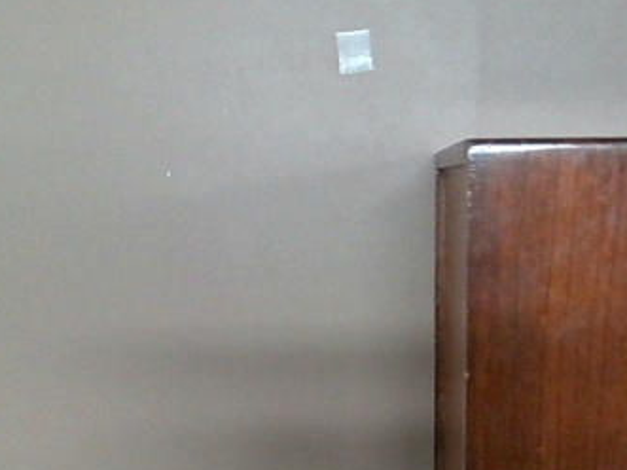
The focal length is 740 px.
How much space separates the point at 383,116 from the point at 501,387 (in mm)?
258

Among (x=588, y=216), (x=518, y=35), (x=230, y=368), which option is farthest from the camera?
(x=230, y=368)

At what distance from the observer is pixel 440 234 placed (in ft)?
1.742

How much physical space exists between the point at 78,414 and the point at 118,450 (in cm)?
4.3

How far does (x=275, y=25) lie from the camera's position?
0.551m

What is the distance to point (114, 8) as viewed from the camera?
55.9cm

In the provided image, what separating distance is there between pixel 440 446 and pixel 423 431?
4.6 centimetres

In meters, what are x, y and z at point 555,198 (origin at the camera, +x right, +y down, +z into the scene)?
(0.115, -0.017, 0.344)

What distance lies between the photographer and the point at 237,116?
0.558 metres

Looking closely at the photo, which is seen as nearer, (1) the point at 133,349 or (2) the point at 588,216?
(2) the point at 588,216

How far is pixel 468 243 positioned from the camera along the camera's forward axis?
348mm

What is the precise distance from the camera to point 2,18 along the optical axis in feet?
1.856

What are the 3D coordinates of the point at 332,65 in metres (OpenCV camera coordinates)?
(0.015, -0.124, 0.550)

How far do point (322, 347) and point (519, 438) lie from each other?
0.234 m

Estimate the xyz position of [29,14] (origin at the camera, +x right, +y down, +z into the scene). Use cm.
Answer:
(-21.0, -16.2, 56.4)

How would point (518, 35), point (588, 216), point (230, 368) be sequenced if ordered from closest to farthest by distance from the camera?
point (588, 216) < point (518, 35) < point (230, 368)

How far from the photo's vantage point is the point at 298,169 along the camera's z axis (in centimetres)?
55.7

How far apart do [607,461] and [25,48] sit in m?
0.489

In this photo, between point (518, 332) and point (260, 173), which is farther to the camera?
point (260, 173)

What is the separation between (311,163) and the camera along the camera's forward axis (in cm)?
55.6

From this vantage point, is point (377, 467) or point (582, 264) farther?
point (377, 467)

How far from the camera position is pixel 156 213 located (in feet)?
1.863

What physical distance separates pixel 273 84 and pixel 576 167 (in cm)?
27.3
